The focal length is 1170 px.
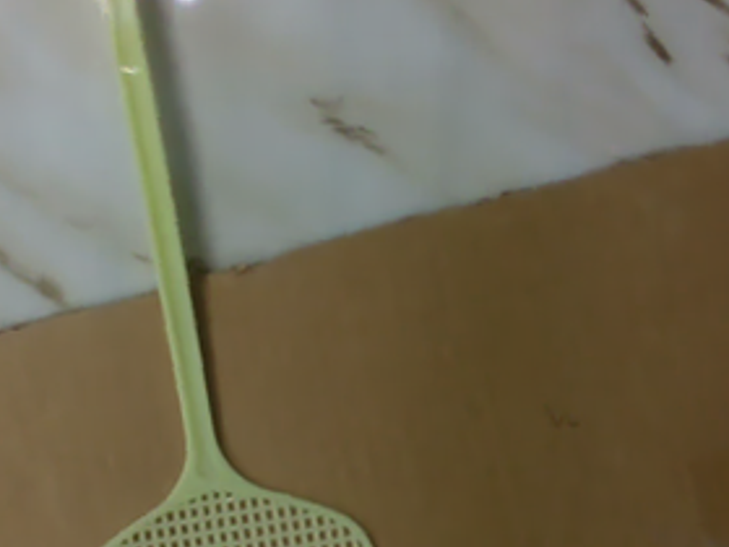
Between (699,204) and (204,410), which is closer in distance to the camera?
(204,410)

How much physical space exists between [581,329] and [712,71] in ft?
0.348

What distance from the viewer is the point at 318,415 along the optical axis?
0.421m

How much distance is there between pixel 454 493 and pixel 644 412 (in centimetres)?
7.4

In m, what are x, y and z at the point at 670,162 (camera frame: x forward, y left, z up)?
(0.445, -0.109, 0.039)

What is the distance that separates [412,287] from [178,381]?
0.091 meters

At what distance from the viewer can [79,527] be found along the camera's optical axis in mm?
407

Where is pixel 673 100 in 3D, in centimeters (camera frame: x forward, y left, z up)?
(44.9, -11.1, 6.2)

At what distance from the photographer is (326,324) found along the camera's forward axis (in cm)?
42.4

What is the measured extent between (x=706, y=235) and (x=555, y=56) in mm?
84

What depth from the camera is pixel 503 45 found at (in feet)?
1.454

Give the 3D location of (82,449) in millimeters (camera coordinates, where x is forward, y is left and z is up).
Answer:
(409, 100, -63)

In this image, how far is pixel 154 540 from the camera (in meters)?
0.407

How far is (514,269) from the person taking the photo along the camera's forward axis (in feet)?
1.423

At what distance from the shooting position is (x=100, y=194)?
42.0cm

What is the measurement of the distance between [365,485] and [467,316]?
0.071m

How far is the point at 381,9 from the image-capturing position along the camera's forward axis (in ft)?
1.438

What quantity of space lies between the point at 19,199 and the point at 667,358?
0.787ft

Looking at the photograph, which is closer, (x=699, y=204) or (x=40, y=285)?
(x=40, y=285)

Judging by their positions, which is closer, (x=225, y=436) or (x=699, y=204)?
(x=225, y=436)

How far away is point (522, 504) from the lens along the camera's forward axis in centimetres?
42.6
